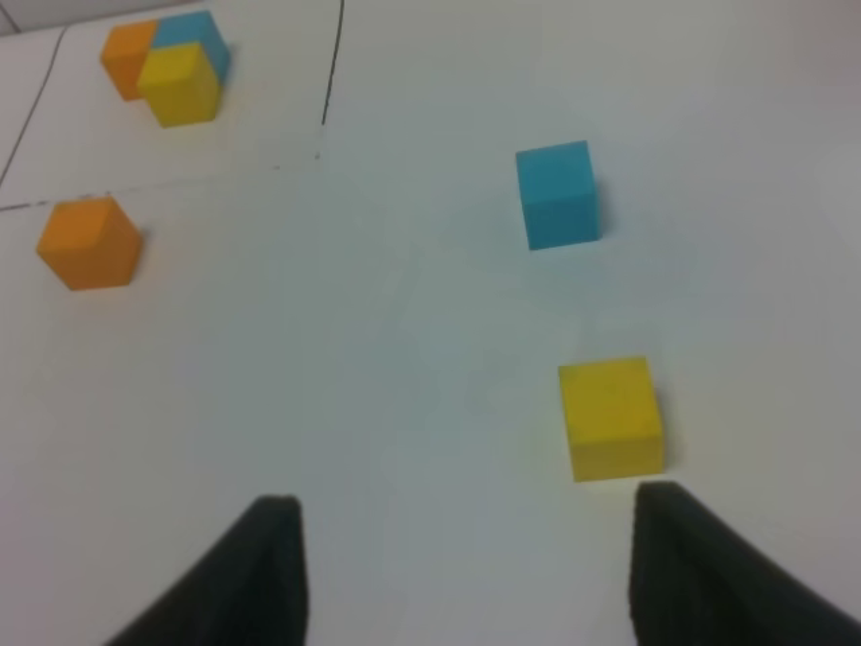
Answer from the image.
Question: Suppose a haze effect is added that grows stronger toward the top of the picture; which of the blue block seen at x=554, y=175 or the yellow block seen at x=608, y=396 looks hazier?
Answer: The blue block

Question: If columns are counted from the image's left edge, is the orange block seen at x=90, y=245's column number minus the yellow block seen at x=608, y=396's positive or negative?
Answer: Negative

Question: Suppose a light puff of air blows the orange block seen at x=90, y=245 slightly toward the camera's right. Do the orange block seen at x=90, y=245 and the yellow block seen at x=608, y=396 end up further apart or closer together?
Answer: Closer together

